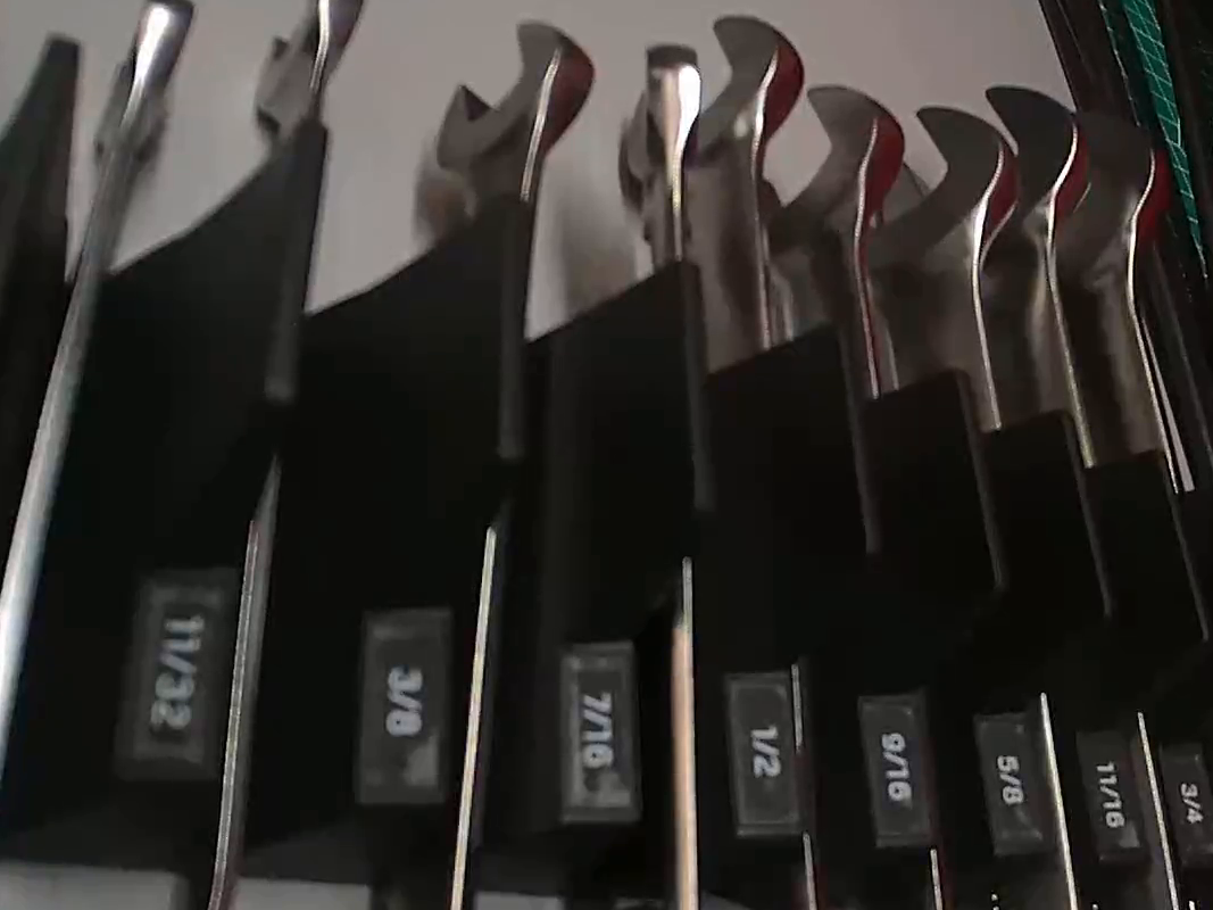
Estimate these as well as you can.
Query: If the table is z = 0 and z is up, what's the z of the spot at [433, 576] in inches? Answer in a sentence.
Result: It's 0.7 inches up.
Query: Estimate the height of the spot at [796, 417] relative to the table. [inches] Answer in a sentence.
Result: It's 1.2 inches up.
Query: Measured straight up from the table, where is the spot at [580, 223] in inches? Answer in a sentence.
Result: It's 0.0 inches up.
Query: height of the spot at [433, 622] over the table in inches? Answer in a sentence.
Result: Its height is 0.7 inches.
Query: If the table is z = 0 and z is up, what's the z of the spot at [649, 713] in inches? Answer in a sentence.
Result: It's 0.8 inches up.
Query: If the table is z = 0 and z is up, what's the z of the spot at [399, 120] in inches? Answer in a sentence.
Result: It's 0.0 inches up.
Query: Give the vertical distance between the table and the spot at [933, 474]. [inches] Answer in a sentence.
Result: It's 1.4 inches up.
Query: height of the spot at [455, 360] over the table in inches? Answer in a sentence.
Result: Its height is 0.9 inches.
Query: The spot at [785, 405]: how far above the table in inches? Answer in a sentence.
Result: It's 1.1 inches up.
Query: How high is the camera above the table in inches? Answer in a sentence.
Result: It's 4.3 inches up.
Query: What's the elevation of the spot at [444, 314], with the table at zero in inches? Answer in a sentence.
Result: Its height is 0.9 inches.
